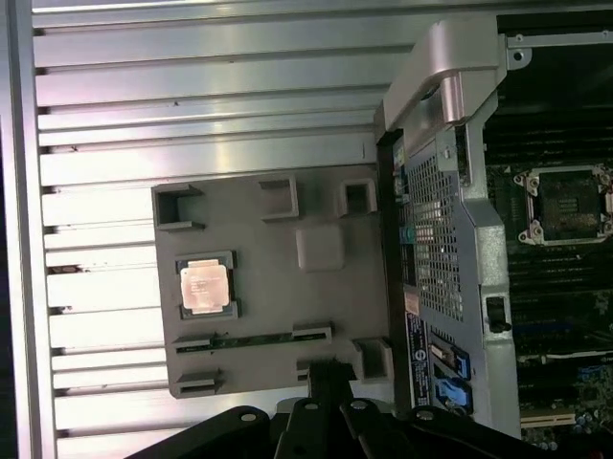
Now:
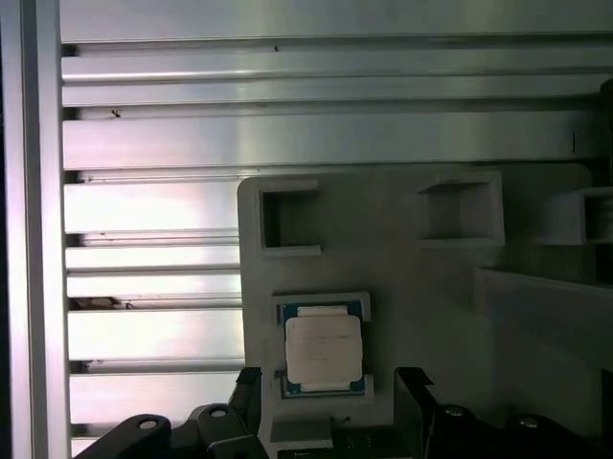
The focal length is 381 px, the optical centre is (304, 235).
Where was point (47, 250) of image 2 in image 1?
[32, 236]
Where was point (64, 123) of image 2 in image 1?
[41, 157]
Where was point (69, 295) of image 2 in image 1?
[47, 265]
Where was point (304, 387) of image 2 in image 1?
[194, 311]
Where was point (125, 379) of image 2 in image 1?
[85, 317]
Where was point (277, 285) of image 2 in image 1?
[177, 250]
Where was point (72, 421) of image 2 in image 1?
[52, 347]
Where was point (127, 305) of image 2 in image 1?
[86, 271]
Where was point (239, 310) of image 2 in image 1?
[156, 268]
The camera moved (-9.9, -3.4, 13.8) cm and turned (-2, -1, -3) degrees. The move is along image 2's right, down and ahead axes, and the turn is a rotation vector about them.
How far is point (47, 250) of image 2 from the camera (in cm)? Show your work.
Match in image 1: (32, 236)
Lens distortion: small
Without the rotation = (32, 236) rotated by (2, 1, 3) degrees = (42, 209)
Shift in y = 209 - 250 = -41 px
Pixels from centre = 209 - 235 = -26 px
Depth = (focal length · move down - pixels from centre · move ahead) / shift = (381 · (-3.4) - (-26) · 13.8) / (-41) = (-1295.4 - (-358.8)) / (-41) = -936.6 / (-41) = 22.8 cm
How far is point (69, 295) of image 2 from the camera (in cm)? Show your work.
Match in image 1: (47, 265)
Lens distortion: small
Without the rotation = (47, 265) rotated by (2, 1, 3) degrees = (56, 238)
Shift in y = 238 - 295 = -57 px
Pixels from centre = 238 - 235 = 3 px
Depth = (focal length · move down - pixels from centre · move ahead) / shift = (381 · (-3.4) - 3 · 13.8) / (-57) = (-1295.4 - 41.4) / (-57) = -1336.8 / (-57) = 23.5 cm
